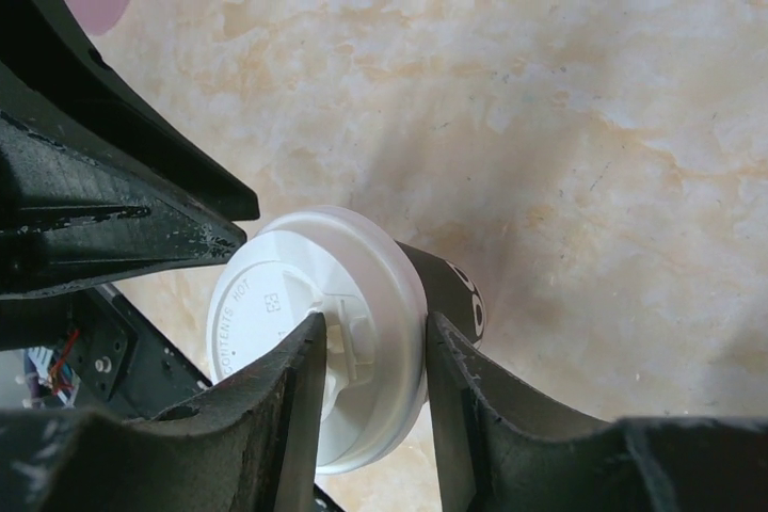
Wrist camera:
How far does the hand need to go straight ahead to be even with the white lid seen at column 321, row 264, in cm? 1.2 cm
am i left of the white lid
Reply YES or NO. NO
